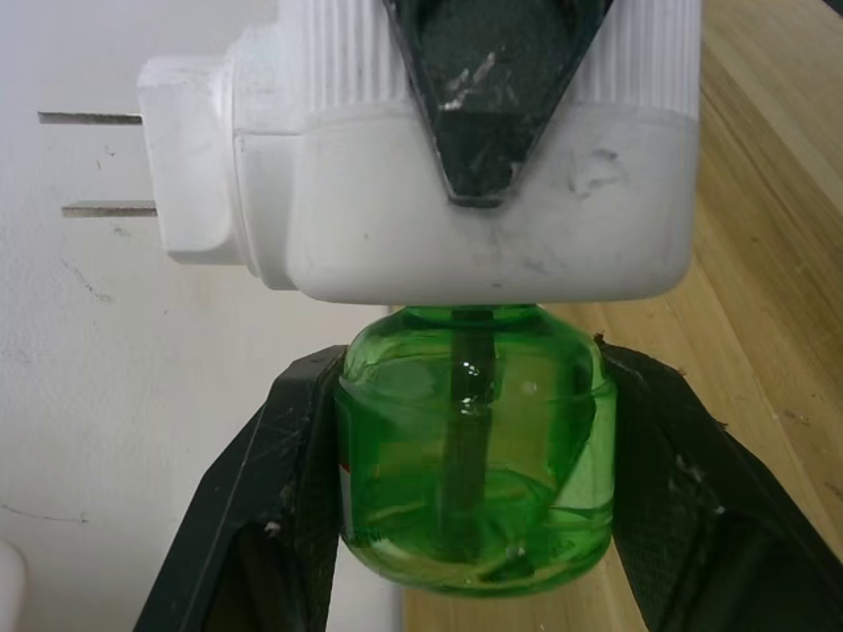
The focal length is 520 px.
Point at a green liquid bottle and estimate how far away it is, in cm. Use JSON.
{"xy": [476, 411], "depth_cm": 6.6}
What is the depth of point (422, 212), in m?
0.056
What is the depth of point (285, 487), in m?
0.061
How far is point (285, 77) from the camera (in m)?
0.057
